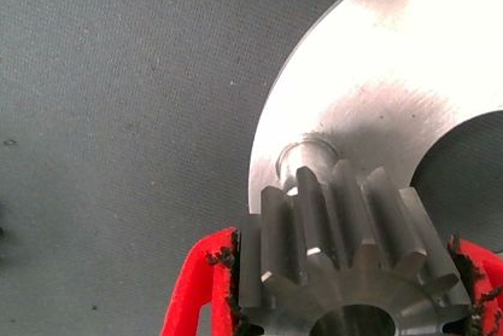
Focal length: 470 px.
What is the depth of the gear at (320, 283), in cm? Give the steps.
Real size ≈ 3.6 cm
Endpoints: (240, 286), (458, 280)
Apparent size = √((458 − 240)² + (286 − 280)²) = 218 px
Distance = focal length × real size / apparent size = 470 × 3.6 / 218 = 7.8 cm
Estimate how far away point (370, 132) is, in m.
0.124
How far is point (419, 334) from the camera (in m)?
0.081
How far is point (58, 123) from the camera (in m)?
0.130
